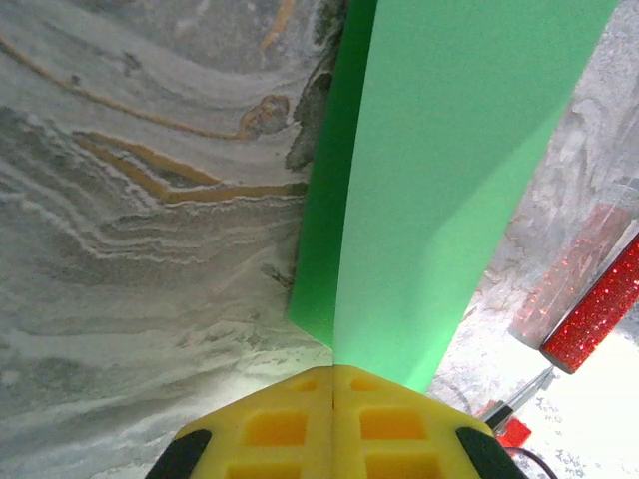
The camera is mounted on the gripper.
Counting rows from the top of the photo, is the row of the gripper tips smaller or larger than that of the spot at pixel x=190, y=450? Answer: smaller
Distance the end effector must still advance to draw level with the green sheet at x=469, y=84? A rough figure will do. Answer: 3 cm
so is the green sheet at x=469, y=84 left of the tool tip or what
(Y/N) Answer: N
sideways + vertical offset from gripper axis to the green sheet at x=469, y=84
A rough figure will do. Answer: right by 3 cm and up by 7 cm
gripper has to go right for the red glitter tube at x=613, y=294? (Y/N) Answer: Y
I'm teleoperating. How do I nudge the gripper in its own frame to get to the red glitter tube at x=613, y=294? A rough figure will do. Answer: right by 30 cm, down by 16 cm and forward by 28 cm
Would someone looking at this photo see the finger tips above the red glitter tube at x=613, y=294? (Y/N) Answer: N
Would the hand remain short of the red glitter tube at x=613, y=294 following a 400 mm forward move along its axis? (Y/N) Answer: N
